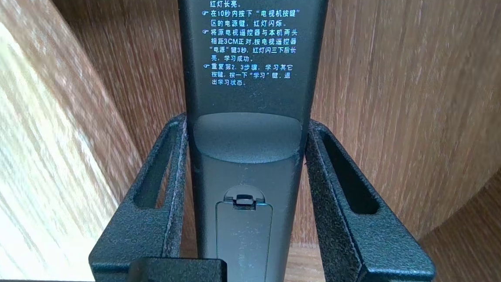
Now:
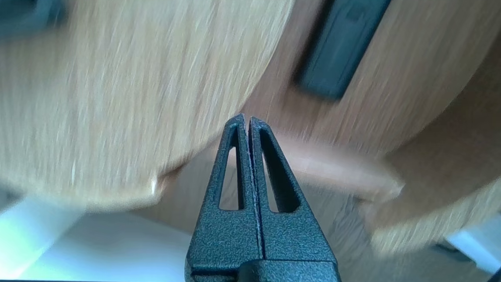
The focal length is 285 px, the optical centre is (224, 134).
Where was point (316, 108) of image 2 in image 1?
hidden
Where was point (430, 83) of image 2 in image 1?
[443, 163]
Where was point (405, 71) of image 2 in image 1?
[398, 155]
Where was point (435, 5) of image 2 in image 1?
[422, 61]
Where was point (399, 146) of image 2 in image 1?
[418, 240]
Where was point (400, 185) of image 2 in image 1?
out of view
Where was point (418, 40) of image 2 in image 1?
[407, 113]
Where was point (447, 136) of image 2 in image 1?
[490, 254]
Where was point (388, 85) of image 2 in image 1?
[379, 176]
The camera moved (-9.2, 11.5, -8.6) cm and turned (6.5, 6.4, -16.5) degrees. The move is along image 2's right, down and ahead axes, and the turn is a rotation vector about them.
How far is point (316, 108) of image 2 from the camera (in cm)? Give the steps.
In image 1: hidden, so can't triangulate
Depth: about 28.4 cm
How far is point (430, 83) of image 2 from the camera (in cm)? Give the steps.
In image 1: (443, 163)
Lens distortion: small
Without the rotation = (443, 163) rotated by (-6.5, -6.4, 16.5) degrees = (381, 247)
Parallax in y = 247 - 83 = 164 px
Pixels from centre = 247 - 134 = 113 px
Depth = (focal length * move down - pixels from centre * move ahead) / parallax = (285 * 11.5 - 113 * (-8.6)) / 164 = (3277.5 - (-971.8)) / 164 = 4249.3 / 164 = 25.9 cm
